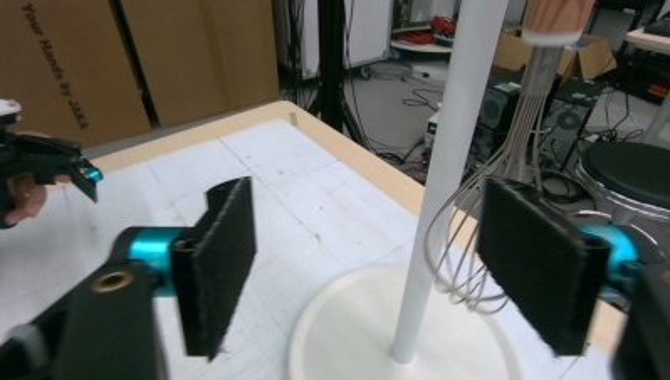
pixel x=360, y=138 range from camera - 1.60 metres.
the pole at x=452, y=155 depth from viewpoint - 0.20 metres.
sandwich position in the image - Not in frame.
